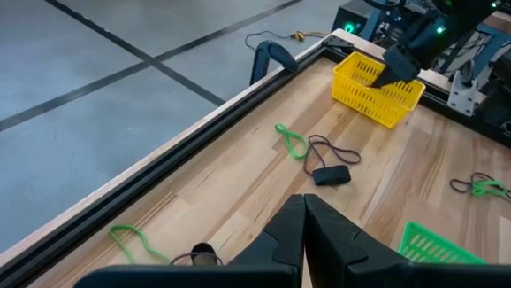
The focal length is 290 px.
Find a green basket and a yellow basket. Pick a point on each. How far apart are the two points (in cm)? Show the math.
Green basket: at (423, 247), depth ≈ 31.9 cm
Yellow basket: at (386, 103), depth ≈ 48.7 cm
Offset in the image plane ≈ 19.5 cm
Depth offset = 48.7 − 31.9 = 16.8 cm
Distance = √(offset in the image plane² + depth offset²) = √(19.5² + 16.8²) = 25.7 cm
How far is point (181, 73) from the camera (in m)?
1.998
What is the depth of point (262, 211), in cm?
35.1
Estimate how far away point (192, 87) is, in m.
1.912
